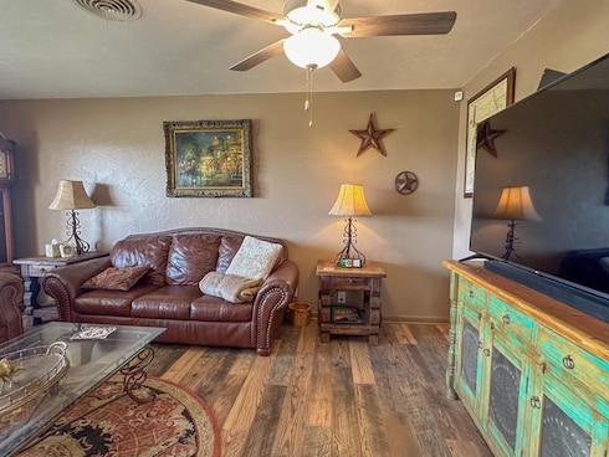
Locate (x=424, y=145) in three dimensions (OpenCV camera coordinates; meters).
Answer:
(1.22, -0.84, 3.25)

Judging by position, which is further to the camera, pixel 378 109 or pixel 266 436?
pixel 378 109

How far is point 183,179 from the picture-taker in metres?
3.47

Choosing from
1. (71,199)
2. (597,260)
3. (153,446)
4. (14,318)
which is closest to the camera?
(597,260)

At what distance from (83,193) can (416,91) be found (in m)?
3.64

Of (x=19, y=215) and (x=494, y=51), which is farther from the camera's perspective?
(x=19, y=215)

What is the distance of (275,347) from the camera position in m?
2.77

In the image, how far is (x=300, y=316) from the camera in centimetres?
324

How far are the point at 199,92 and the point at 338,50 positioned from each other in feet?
7.38

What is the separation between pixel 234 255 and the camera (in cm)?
321

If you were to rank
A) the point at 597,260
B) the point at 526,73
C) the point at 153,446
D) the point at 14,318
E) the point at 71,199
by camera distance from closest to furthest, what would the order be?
1. the point at 597,260
2. the point at 153,446
3. the point at 526,73
4. the point at 14,318
5. the point at 71,199

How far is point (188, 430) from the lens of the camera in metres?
1.73

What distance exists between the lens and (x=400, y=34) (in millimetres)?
1570

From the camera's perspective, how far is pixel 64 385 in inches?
58.0

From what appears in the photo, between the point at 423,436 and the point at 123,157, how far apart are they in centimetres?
373

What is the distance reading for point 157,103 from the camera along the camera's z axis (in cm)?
344

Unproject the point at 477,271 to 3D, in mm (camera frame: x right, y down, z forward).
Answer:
(943, 233, 1751)

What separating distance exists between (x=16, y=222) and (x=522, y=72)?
16.7 feet

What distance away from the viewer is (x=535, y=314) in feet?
3.70

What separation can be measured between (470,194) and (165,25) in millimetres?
2682

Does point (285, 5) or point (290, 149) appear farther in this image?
point (290, 149)

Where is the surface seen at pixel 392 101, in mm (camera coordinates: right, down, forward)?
(887, -1296, 3245)

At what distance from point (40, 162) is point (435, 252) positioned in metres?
4.49
